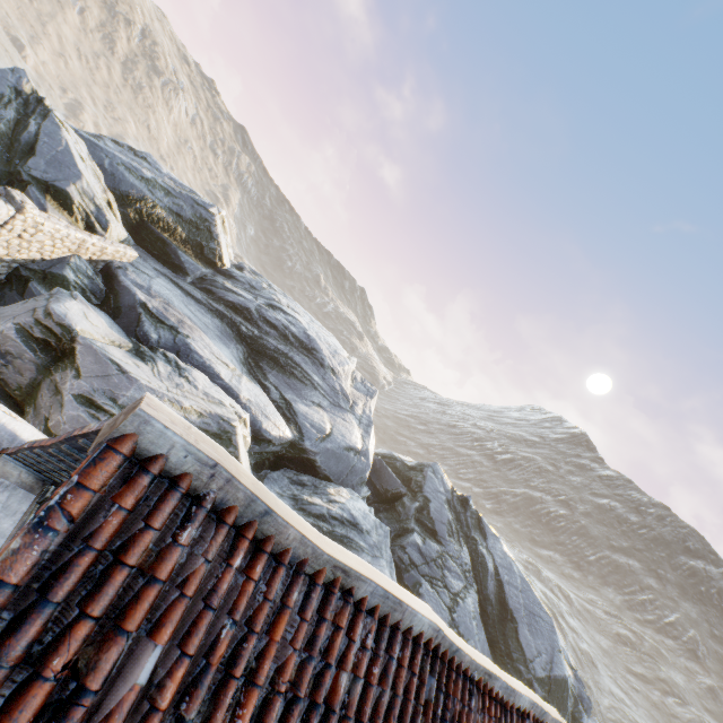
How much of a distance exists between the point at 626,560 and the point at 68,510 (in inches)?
3817

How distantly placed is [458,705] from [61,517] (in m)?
4.13

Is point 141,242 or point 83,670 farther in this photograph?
point 141,242

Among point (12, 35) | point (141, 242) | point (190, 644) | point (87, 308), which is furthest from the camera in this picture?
point (12, 35)

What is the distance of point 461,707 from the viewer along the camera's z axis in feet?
12.2

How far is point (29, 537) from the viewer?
1.53 m

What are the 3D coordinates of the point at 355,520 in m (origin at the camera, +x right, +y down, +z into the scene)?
(-0.26, 6.59, 15.00)

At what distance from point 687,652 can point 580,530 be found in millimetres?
22044

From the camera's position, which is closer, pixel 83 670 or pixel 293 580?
pixel 83 670

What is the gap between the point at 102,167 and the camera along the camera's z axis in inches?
607

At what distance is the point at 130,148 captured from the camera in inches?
837

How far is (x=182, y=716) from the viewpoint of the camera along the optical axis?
6.00 ft

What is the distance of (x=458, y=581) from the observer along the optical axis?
17.5 metres

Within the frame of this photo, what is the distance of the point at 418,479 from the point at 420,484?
0.56 m

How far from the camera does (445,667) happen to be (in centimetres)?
358

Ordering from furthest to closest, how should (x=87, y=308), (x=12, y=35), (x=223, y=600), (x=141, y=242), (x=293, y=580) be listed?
(x=12, y=35)
(x=141, y=242)
(x=87, y=308)
(x=293, y=580)
(x=223, y=600)

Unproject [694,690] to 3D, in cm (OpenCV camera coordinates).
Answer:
(4662, 4614, 5066)

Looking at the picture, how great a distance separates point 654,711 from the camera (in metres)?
41.5

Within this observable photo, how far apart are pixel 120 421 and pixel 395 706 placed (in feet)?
10.2

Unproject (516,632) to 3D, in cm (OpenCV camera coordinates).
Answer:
(747, 1302, 1739)

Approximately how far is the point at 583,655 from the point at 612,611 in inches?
1017

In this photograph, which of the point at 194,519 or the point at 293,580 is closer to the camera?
the point at 194,519

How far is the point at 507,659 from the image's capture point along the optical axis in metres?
16.6
